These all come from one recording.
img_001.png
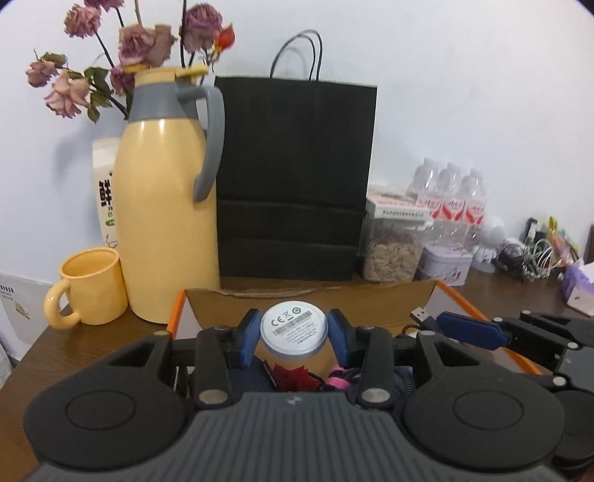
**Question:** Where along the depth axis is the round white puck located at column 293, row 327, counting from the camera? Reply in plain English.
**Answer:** Roughly 134 mm from the viewpoint.

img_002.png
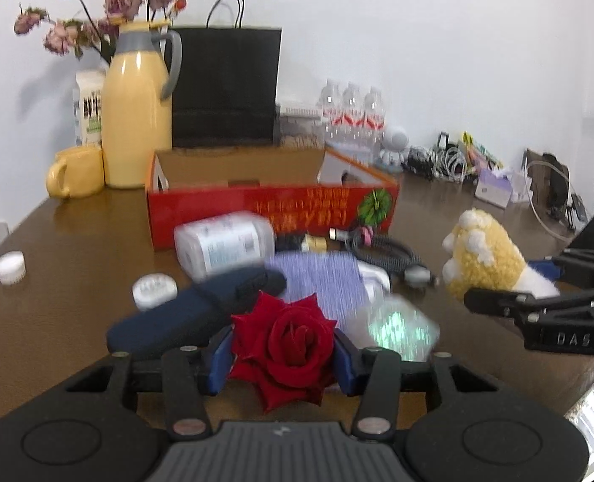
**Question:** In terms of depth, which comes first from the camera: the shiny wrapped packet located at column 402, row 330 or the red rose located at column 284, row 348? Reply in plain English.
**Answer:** The red rose is the nearer one.

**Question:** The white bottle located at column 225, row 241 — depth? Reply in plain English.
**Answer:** Maybe 281 mm.

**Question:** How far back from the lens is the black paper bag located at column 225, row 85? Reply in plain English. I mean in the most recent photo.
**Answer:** 616 mm from the camera.

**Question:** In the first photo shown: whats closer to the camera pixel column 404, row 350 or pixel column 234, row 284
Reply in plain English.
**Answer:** Pixel column 404, row 350 is closest.

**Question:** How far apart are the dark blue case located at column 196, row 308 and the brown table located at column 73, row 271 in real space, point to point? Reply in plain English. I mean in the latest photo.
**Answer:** It's about 193 mm.

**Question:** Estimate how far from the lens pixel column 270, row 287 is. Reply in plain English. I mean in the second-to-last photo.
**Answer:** It's about 444 mm away.

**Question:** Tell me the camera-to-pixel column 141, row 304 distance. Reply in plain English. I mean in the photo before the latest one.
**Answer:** About 315 mm.

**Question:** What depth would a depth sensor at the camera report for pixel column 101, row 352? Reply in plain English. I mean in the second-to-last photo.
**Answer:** Estimated at 256 mm.

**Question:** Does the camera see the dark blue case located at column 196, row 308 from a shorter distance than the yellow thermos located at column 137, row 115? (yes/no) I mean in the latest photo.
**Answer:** Yes.

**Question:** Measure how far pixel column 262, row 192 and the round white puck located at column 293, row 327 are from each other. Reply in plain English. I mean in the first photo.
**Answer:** About 323 mm.

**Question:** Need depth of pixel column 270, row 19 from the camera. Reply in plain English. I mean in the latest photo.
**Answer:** About 652 mm from the camera.

